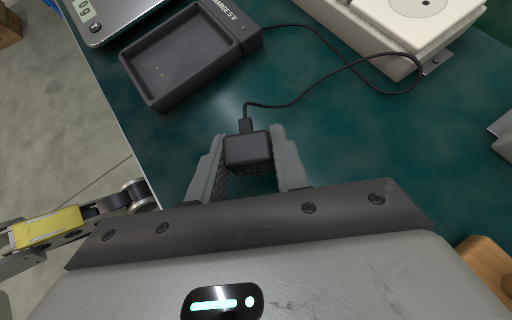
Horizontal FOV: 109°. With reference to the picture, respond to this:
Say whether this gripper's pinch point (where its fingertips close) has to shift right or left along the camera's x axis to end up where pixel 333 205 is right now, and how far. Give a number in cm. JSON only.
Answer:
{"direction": "right", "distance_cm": 2.9}

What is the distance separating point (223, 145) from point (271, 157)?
0.033 metres

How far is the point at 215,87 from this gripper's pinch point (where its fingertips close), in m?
0.114

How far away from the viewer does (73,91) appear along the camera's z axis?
4.348 feet

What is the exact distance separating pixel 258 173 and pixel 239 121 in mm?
43

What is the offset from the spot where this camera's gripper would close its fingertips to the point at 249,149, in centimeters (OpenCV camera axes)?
(0.1, 1.0, -3.2)

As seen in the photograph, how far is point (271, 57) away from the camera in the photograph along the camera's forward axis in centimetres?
22.8

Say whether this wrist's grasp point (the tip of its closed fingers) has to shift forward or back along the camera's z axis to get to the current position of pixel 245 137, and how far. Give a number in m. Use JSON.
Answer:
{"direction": "back", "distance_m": 0.030}

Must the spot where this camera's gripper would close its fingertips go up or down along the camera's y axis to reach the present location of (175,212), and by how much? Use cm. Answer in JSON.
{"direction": "down", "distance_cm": 3.6}

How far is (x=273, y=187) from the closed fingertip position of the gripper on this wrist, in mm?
60

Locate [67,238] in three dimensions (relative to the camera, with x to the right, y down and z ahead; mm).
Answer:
(-501, 209, 489)

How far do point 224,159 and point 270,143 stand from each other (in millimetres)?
32

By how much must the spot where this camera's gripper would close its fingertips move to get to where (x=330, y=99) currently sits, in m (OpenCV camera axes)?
(0.086, -0.049, 0.050)

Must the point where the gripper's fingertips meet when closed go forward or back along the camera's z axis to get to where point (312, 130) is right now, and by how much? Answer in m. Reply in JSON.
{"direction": "forward", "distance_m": 0.043}

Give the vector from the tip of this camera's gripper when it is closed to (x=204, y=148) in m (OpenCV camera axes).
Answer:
(-0.053, 0.004, 0.055)

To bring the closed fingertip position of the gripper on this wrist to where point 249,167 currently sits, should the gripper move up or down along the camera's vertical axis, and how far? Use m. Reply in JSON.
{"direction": "down", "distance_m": 0.022}

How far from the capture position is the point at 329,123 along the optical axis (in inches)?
7.65

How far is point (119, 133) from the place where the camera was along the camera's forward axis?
1.168 metres

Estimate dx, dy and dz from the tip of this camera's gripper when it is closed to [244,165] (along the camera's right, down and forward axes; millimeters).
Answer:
(-3, 20, -32)

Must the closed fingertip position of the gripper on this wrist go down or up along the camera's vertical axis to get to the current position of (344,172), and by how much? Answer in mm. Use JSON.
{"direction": "down", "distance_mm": 29}
